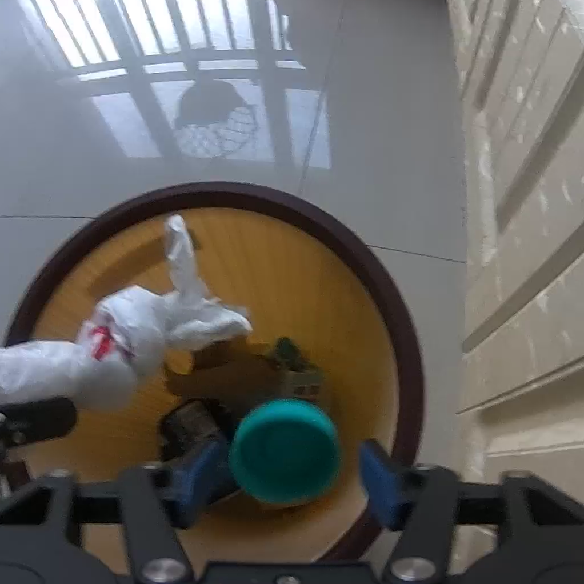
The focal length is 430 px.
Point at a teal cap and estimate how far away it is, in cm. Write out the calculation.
Position in the image: (284, 455)
Endpoints: (230, 451), (339, 451)
Size in the image = 339 - 230 = 109 px
Actual size ~ 3.5 cm
Depth = focal length * actual size / size in the image = 430 * 3.5 / 109 = 13.8 cm
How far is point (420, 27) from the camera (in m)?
0.633
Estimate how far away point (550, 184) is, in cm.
21.5
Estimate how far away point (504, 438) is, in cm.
25.0
